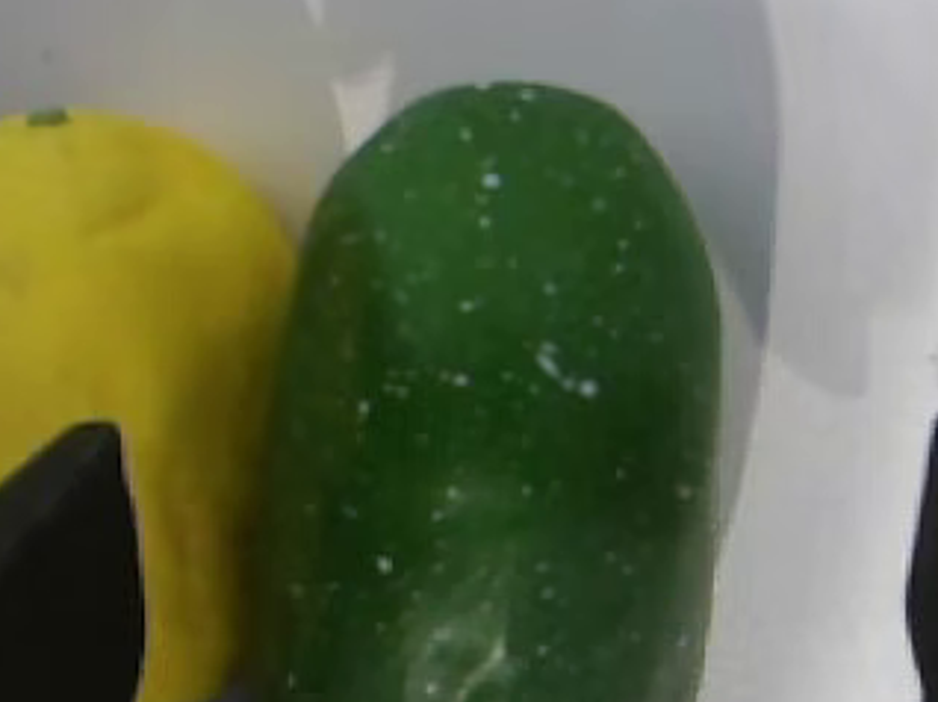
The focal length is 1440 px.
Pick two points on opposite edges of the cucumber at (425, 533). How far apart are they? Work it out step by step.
Actual size ≈ 4.4 cm
Edge pixels: (260, 520), (713, 556)
Size in the image = √((713 − 260)² + (556 − 520)²) = 454 px
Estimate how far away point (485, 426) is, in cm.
11.9
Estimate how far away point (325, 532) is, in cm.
13.0
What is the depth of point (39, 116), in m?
0.150
